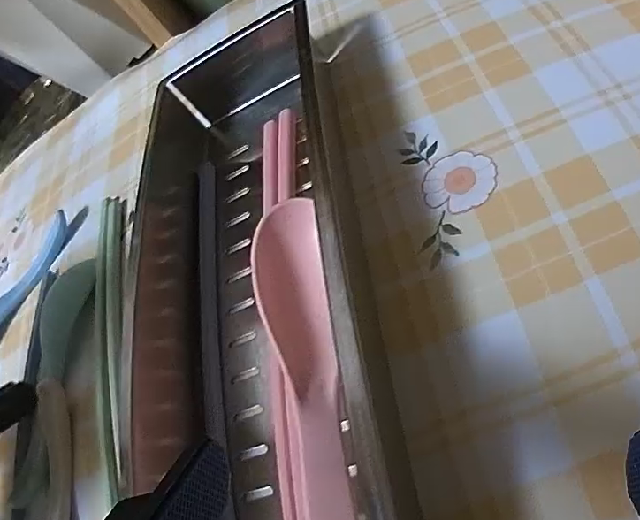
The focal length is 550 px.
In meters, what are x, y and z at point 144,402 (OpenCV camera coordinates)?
(-0.065, 0.050, 0.187)

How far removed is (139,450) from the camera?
0.174m

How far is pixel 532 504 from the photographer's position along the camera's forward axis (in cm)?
13.8

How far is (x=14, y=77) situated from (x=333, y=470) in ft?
2.477

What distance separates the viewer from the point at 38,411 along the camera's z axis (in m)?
0.271

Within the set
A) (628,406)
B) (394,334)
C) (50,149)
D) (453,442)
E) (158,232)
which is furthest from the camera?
(50,149)

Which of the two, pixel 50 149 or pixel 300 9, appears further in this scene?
pixel 50 149

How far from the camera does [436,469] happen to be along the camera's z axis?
0.157m

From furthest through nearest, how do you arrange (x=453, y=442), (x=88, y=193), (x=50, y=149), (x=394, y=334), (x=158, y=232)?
1. (x=50, y=149)
2. (x=88, y=193)
3. (x=158, y=232)
4. (x=394, y=334)
5. (x=453, y=442)

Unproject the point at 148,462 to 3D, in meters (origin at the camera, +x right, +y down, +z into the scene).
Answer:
(-0.062, 0.068, 0.175)

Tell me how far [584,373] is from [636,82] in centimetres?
12.6

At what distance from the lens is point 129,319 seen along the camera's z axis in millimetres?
203

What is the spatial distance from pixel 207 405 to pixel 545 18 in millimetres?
234

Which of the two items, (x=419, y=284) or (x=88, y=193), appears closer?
(x=419, y=284)

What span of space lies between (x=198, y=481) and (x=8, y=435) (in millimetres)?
263

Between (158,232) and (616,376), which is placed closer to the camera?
(616,376)

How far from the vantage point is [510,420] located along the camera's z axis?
6.04 inches

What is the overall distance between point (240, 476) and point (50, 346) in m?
0.155

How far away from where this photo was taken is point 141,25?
413 millimetres

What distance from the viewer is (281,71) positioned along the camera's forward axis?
0.292 metres

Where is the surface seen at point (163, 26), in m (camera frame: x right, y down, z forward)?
(-0.138, -0.194, 0.417)

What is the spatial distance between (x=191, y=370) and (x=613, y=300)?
0.161 m

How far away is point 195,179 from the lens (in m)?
0.280
